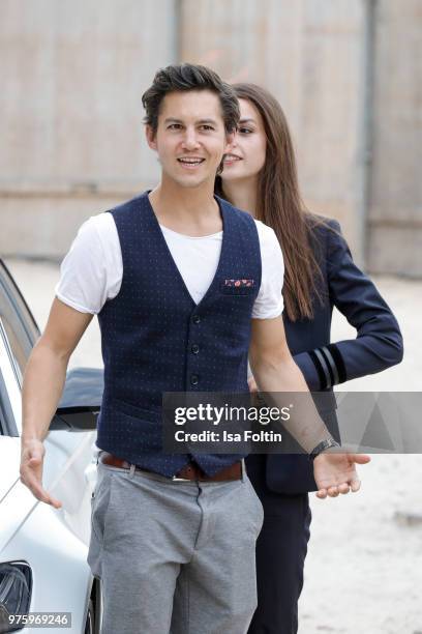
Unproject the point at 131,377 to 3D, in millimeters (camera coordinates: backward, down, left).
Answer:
(-5469, 130, 170)

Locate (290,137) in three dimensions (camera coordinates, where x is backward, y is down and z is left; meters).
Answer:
(-7.02, -0.49, -0.22)

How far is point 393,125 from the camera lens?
3147 cm

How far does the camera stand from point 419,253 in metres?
31.6

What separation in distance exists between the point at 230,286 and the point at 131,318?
24cm

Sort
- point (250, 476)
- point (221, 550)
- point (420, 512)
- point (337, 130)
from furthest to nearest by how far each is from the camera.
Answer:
point (337, 130), point (420, 512), point (250, 476), point (221, 550)

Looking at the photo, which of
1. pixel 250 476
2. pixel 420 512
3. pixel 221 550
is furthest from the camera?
pixel 420 512

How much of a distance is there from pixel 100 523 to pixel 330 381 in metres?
1.36

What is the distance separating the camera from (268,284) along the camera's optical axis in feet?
18.9

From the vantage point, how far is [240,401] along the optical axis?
18.8 ft

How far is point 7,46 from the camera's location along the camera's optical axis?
31582 millimetres

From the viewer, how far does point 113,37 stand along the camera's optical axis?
31146 millimetres

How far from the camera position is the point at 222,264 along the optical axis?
5.54 m

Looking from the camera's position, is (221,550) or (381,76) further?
(381,76)

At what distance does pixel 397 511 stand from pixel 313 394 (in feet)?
25.8

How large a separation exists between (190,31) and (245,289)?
1018 inches

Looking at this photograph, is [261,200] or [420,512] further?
[420,512]

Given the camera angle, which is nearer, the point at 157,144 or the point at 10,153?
the point at 157,144

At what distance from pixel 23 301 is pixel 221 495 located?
3.00m

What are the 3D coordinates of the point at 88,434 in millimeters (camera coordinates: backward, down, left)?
(-8063, 372, 388)

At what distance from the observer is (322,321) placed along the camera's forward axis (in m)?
6.93

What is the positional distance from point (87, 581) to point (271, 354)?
0.69 meters

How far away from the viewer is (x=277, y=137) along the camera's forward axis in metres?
6.91
